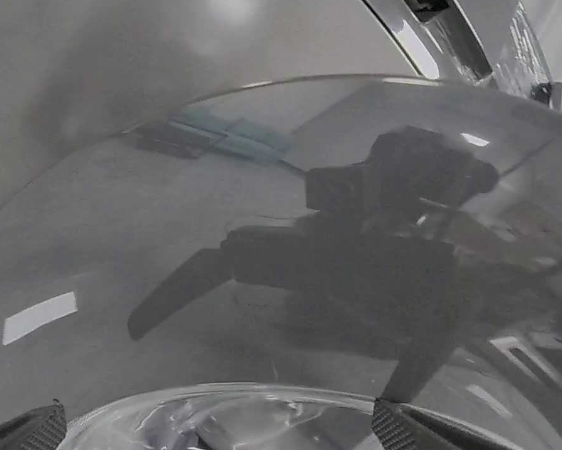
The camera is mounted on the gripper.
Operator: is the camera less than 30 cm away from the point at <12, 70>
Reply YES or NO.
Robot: YES
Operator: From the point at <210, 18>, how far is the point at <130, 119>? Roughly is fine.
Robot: 6 cm
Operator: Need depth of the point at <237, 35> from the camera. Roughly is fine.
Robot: 14 cm
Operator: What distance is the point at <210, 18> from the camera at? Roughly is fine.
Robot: 13 cm
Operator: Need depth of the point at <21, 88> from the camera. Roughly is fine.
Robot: 11 cm
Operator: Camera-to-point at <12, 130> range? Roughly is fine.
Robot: 11 cm
